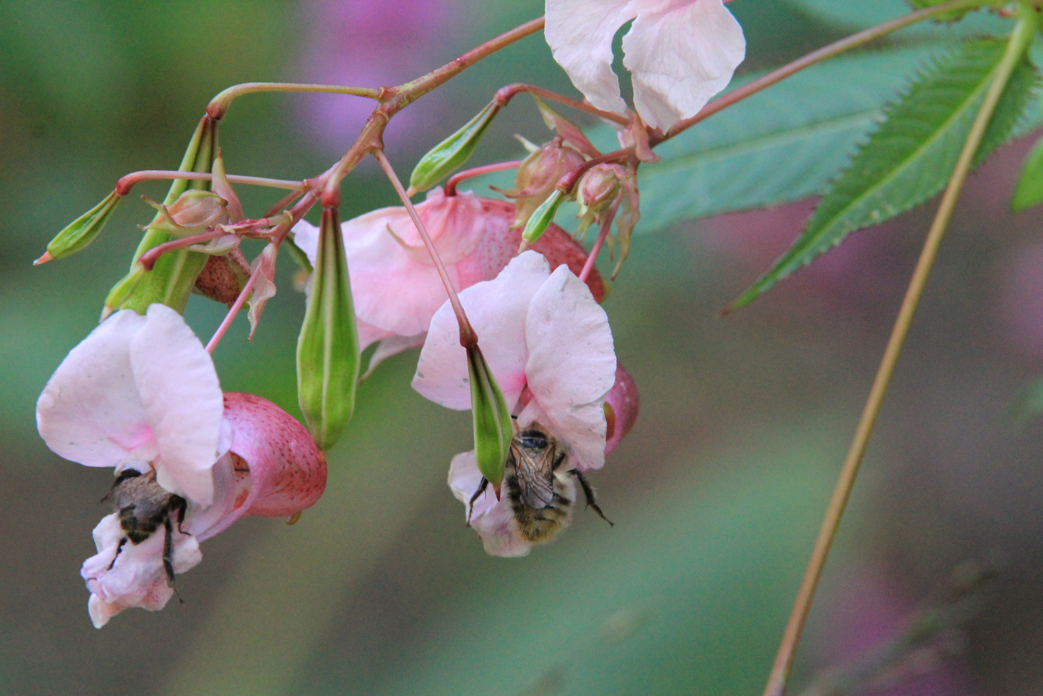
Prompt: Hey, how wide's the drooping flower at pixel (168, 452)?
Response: around 26 mm

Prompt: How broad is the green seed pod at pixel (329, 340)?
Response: around 6 mm

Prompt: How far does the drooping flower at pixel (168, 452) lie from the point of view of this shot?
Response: around 139 mm

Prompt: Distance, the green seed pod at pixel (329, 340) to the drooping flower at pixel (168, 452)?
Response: around 19 mm

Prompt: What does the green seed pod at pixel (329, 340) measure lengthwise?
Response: around 24 mm

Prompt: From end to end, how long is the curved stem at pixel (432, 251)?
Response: around 21 mm

